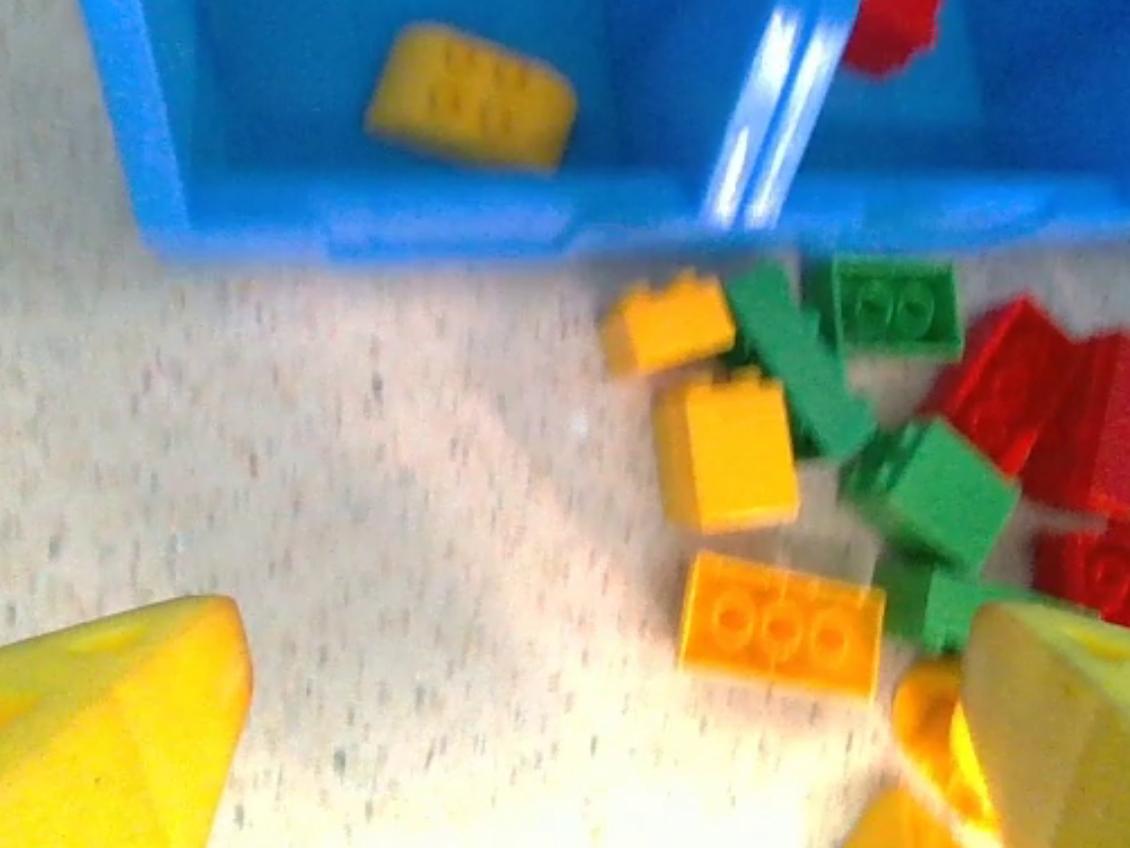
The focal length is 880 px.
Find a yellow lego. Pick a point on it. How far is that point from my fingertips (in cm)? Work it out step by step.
Where the fingertips would meet: pixel (602, 648), depth ≈ 9.3 cm
Yellow lego: pixel (458, 95), depth ≈ 26.7 cm
Ahead = object depth − fingertip depth = 26.7 − 9.3 = 17.4 cm
Right of the fingertips ≈ -4.1 cm
Down from the fingertips ≈ -10.4 cm
Straight-line distance = √(ahead² + right² + down²) = √(17.4² + (-4.1)² + (-10.4)²) = 20.7 cm
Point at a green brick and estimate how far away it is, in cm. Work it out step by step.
Pixel: (923, 486)
Edge pixels: (892, 541), (974, 448)
Span in the image = √((974 − 892)² + (541 − 448)²) = 124 px
True span ≈ 4.0 cm
Distance = focal length × true span / span in the image = 880 × 4.0 / 124 = 28.4 cm
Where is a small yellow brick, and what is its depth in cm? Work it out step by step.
Pixel: (677, 325)
Edge pixels: (603, 342), (727, 306)
Span in the image = √((727 − 603)² + (342 − 306)²) = 129 px
True span ≈ 4.0 cm
Distance = focal length × true span / span in the image = 880 × 4.0 / 129 = 27.3 cm
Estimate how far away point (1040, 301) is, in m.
0.337
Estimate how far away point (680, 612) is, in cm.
27.6
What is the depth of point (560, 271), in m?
0.288
